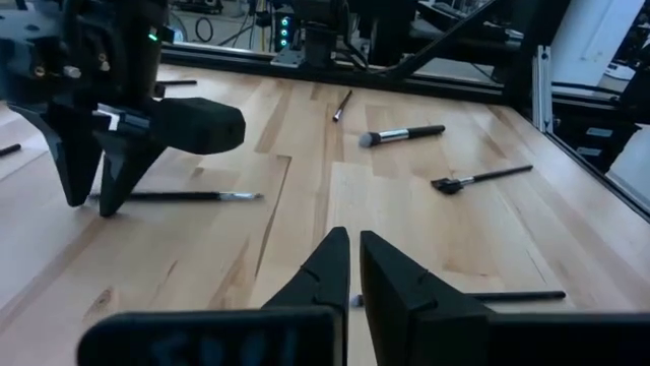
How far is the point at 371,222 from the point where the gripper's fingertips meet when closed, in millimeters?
172

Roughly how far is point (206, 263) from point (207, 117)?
0.320ft

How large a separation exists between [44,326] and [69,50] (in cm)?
15.4

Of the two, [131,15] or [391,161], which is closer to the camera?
[131,15]

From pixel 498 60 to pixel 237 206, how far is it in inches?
32.59

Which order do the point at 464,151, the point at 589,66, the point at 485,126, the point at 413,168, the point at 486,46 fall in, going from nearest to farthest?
1. the point at 413,168
2. the point at 464,151
3. the point at 485,126
4. the point at 486,46
5. the point at 589,66

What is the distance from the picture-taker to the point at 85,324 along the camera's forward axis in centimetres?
17.8

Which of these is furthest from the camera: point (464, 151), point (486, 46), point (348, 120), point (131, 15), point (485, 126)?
point (486, 46)

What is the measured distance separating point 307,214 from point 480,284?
0.468ft

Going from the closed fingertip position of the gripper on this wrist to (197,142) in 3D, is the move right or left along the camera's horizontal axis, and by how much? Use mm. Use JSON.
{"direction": "left", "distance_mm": 91}

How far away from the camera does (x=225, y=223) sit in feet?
0.848

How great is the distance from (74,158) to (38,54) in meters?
0.092

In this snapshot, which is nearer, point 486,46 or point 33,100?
point 33,100

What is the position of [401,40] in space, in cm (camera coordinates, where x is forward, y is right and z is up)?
(86.8, 19.5, 38.6)

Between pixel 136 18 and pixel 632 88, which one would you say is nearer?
pixel 136 18

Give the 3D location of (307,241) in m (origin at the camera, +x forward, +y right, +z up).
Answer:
(0.252, -0.016, -0.042)

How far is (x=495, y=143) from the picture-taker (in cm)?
44.7

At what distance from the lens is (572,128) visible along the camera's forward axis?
600 mm

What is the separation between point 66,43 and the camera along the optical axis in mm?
187

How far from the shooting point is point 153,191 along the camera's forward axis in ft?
0.924

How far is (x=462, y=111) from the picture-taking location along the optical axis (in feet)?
1.795

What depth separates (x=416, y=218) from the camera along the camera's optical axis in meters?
0.290

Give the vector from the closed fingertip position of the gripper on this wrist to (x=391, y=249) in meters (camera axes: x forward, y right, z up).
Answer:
(-0.021, 0.007, 0.002)

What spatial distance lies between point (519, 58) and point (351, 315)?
566 millimetres

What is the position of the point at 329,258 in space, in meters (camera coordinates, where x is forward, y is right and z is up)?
(0.081, 0.000, -0.018)

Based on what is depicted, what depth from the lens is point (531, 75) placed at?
1.849ft

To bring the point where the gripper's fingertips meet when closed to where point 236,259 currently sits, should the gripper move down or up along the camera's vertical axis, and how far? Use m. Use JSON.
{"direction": "down", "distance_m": 0.032}
